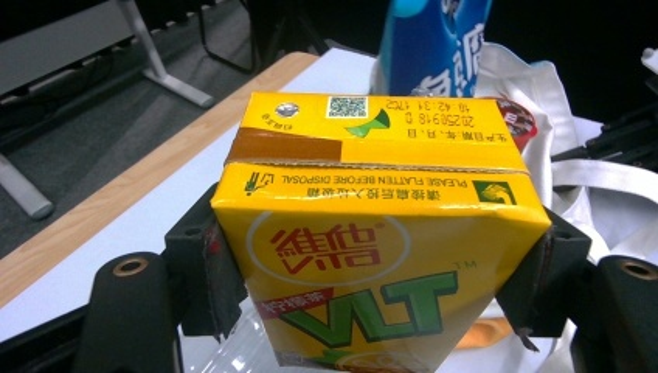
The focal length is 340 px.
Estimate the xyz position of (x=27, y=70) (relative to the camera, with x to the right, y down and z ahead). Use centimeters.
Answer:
(-117.2, -45.1, 129.9)

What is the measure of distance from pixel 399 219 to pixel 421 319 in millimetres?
40

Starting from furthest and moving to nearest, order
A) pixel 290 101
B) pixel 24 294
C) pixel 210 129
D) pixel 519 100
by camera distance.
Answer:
pixel 210 129 > pixel 519 100 > pixel 24 294 > pixel 290 101

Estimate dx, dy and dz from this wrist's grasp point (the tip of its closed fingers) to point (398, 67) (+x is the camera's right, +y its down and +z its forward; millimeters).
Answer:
(26, -64, 64)

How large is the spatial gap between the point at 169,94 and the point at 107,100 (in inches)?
11.72

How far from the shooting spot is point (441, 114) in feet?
0.290

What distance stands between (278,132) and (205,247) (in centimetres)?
3.3

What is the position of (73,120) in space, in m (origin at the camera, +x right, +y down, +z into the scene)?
(-1.155, -0.300, 1.511)

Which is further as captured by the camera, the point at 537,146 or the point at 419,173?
the point at 537,146

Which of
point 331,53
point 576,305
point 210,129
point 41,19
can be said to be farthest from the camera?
point 41,19

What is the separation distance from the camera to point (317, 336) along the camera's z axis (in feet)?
0.338

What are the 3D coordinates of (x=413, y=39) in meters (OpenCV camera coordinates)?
(0.044, -0.077, 0.175)

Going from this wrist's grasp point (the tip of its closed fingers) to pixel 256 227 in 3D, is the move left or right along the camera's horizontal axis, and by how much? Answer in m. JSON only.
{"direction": "left", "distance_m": 0.025}

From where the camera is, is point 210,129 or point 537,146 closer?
point 537,146

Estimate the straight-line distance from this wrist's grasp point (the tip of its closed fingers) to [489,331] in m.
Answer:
0.195

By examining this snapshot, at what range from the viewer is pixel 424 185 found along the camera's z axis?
0.234 feet

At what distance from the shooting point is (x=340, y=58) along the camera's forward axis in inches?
21.17

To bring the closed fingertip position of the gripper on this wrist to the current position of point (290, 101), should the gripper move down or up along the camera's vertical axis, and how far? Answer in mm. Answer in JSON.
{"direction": "up", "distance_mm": 25}

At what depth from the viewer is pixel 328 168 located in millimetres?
75

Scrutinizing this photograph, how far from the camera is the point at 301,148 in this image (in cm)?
8.0

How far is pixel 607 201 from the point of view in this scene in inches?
13.19

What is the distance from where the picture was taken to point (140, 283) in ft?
0.204

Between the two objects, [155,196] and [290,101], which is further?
[155,196]

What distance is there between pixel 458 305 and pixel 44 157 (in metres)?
1.745

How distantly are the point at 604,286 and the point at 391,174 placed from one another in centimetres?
4.4

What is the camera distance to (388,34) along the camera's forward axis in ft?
0.526

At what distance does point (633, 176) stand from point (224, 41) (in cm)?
204.8
